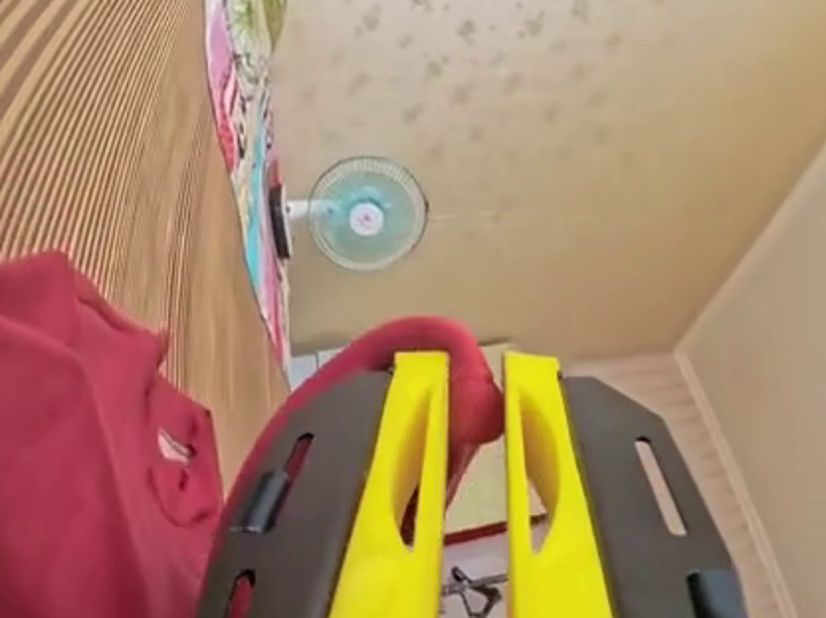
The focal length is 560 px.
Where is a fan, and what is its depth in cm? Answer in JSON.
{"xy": [369, 210], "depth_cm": 200.5}
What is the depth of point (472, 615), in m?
3.069
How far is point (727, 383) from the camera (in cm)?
392.7
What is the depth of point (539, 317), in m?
3.513
